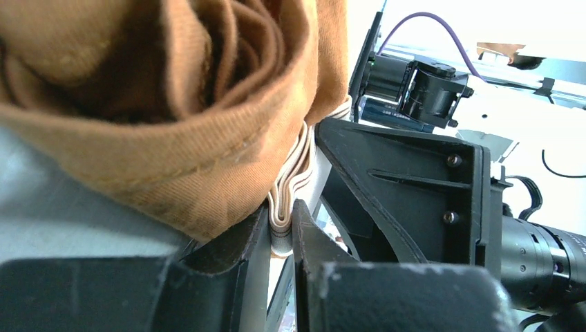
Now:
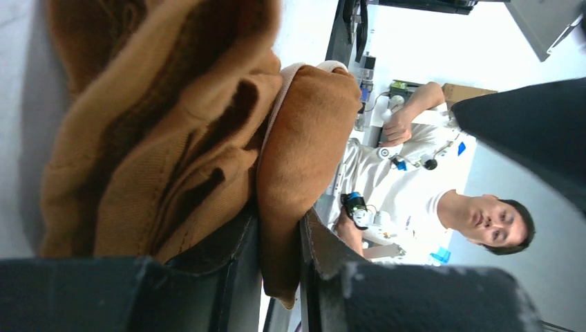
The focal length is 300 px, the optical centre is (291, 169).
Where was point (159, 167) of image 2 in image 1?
moved
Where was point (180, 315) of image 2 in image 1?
on the gripper
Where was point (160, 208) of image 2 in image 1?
moved
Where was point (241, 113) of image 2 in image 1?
moved
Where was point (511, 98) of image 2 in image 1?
moved
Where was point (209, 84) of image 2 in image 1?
moved
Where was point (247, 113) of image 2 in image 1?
moved
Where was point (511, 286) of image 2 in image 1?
on the gripper
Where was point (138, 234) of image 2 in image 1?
moved
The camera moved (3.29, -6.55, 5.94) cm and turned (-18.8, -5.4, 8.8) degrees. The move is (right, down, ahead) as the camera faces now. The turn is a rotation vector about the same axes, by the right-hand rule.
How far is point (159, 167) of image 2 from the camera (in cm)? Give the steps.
In image 1: it moved, so can't triangulate
Depth by eye ~ 7.6 cm
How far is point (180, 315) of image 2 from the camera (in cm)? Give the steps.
In image 1: it moves with the camera, so can't triangulate
Depth by eye ~ 4.2 cm
